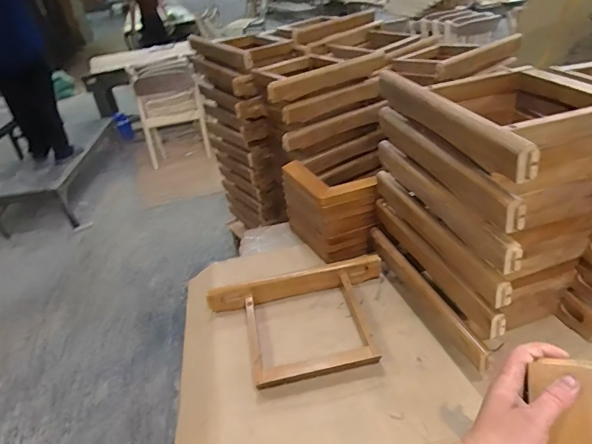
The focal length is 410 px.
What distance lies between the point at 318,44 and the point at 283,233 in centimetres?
83.5

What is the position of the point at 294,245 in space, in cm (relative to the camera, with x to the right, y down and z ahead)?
(-0.4, 7.8, 134.6)

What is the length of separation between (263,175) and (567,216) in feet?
4.01

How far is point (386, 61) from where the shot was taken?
5.303 ft

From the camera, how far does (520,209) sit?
61.4cm

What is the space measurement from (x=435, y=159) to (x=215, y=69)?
1444mm

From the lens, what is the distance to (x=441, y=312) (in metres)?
0.96

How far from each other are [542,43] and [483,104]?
1.71 metres

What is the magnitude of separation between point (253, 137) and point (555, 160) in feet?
4.01

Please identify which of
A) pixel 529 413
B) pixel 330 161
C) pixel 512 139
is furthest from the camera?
pixel 330 161

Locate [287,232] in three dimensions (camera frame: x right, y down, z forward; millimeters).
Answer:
(-32, 36, 1464)

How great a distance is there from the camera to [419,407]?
0.85 metres

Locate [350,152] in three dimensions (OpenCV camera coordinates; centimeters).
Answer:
(21.6, -27.7, 162.2)

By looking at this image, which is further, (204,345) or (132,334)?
(132,334)

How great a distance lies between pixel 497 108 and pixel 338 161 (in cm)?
74.5

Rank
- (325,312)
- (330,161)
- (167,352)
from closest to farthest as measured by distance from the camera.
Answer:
(325,312)
(330,161)
(167,352)

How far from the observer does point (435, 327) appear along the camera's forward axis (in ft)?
3.18

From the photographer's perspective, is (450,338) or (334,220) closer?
(450,338)

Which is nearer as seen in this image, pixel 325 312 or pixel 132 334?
pixel 325 312

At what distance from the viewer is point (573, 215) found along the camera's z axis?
31.76 inches

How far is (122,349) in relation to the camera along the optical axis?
2.01 meters

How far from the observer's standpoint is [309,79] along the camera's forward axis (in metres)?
1.34

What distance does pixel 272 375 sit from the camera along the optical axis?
92.6 centimetres
